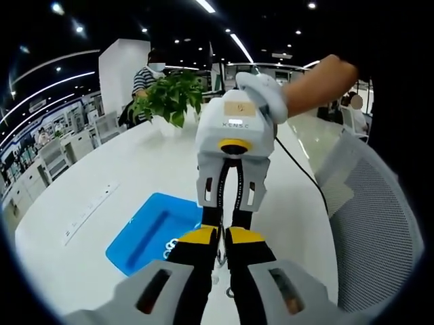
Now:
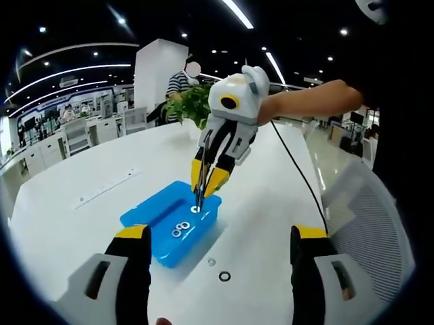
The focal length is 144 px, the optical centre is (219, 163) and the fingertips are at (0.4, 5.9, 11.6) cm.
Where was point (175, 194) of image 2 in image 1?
[158, 208]
